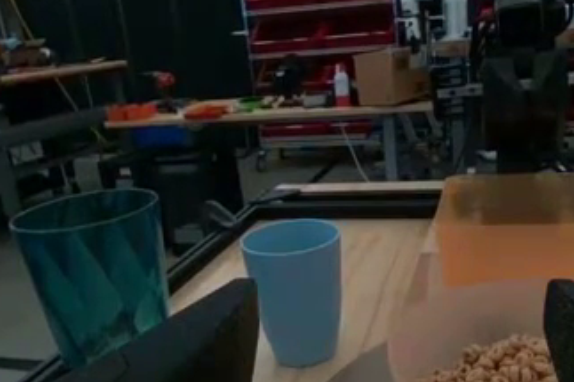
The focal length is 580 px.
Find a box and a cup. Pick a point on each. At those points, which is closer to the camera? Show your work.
Box: pixel (390, 82), depth: about 284.8 cm
Cup: pixel (86, 237), depth: about 33.8 cm
Comparison: 33.8 < 284.8
Closer: cup
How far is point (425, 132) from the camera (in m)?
3.28
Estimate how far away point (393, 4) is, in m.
4.55
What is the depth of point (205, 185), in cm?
314.7
